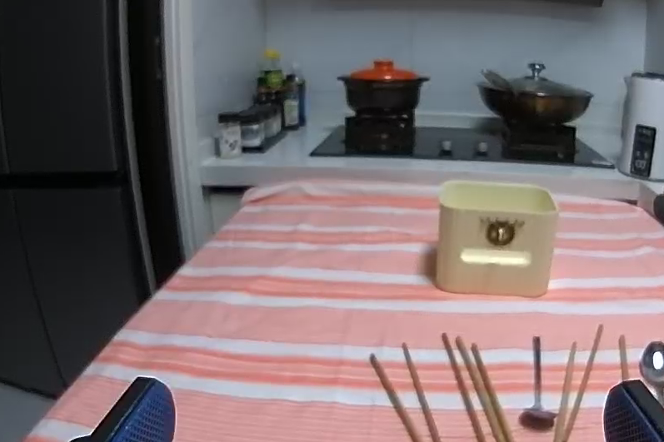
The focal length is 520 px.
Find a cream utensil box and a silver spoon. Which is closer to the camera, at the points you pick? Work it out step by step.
Cream utensil box: pixel (495, 229), depth ≈ 67.5 cm
Silver spoon: pixel (656, 360), depth ≈ 51.7 cm
Depths: 51.7 < 67.5
Closer: silver spoon
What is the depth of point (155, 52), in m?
1.00
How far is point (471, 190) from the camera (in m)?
0.79
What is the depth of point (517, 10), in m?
1.51
